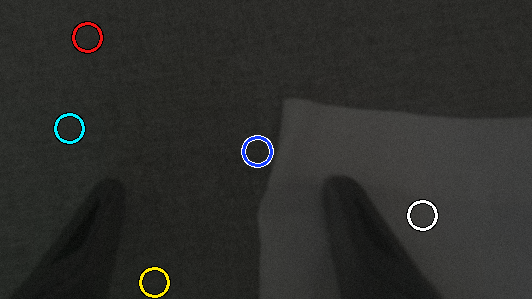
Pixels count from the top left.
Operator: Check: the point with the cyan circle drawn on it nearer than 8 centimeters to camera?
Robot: No.
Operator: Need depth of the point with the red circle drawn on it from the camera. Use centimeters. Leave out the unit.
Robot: 12.1
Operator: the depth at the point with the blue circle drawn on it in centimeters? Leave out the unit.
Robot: 11.4
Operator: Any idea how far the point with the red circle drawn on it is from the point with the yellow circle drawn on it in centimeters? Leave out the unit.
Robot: 6.2
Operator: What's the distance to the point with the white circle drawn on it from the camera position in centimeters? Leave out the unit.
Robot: 11.0
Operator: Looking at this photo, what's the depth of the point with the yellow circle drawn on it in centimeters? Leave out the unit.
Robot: 10.3
